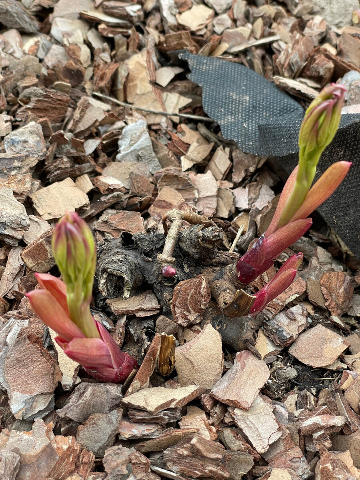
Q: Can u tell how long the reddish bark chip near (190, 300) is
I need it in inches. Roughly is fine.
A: 1 in
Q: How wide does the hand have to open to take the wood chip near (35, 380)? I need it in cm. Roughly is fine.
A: 3 cm
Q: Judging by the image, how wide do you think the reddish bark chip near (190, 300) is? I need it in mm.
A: 19 mm
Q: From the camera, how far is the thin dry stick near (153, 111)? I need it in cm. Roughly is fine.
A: 48 cm
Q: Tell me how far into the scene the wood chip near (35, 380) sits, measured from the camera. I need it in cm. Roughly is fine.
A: 31 cm
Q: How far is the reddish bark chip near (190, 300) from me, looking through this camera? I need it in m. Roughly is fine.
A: 0.34 m
